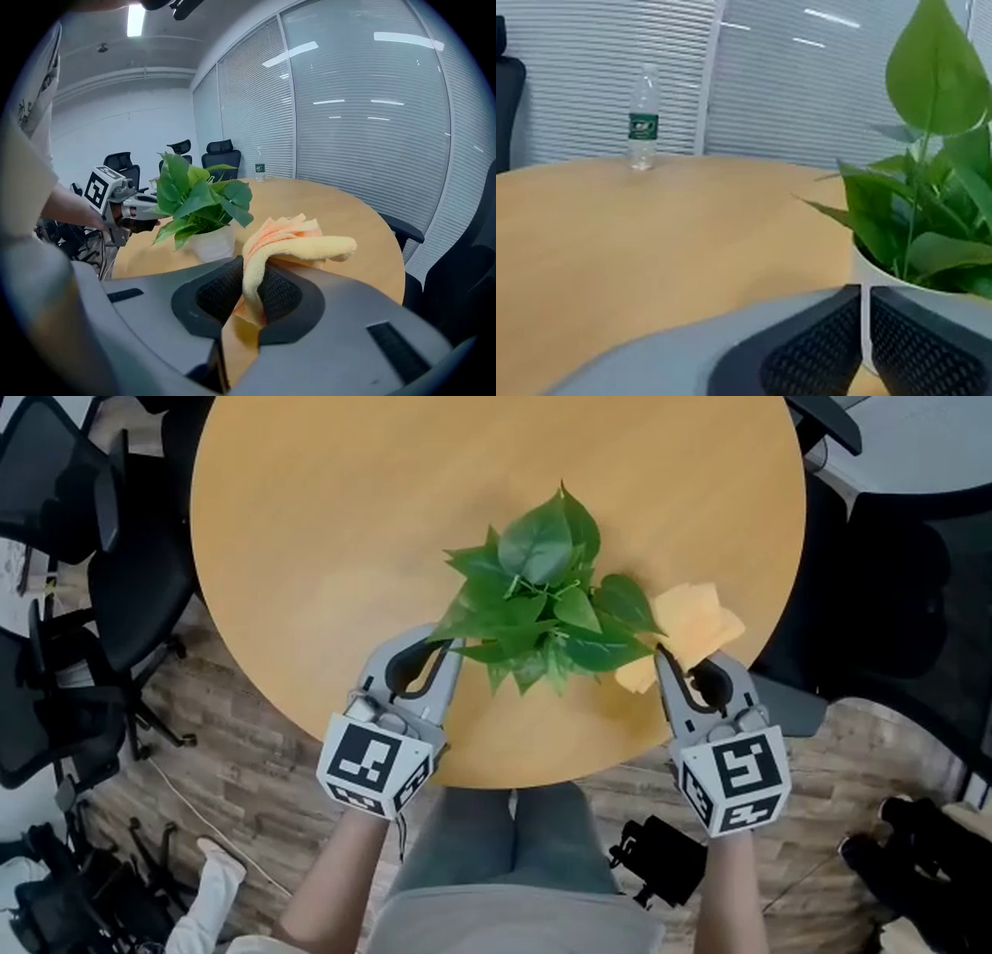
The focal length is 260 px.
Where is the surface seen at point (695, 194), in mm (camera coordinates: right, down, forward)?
(-89, -6, 526)

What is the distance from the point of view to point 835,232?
1.281ft

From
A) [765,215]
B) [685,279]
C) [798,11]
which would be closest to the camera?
[685,279]

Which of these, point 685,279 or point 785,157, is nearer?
point 685,279

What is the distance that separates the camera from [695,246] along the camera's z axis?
0.353 m

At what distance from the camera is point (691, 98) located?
95.0 cm

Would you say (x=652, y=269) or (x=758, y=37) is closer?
(x=652, y=269)

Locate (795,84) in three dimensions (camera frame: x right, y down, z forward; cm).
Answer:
(16.6, -41.7, 92.0)

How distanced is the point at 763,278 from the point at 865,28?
101.0 cm

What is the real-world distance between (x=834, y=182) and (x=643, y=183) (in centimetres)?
43.1

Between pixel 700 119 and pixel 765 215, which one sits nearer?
pixel 765 215

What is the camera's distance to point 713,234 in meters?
0.384

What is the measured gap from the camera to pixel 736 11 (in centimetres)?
84.2

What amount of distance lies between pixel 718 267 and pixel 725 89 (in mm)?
771

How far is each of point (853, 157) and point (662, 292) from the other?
933mm

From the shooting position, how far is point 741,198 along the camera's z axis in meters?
0.517

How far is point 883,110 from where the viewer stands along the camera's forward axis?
938 mm

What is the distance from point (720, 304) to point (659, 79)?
0.882m

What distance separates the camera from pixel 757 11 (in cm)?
83.8

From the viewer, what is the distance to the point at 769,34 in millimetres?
863

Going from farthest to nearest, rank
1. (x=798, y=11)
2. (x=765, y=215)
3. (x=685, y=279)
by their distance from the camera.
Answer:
(x=798, y=11)
(x=765, y=215)
(x=685, y=279)

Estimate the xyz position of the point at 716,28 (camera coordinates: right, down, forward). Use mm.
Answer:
(-135, -570, 861)

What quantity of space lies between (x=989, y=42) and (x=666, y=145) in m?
1.595
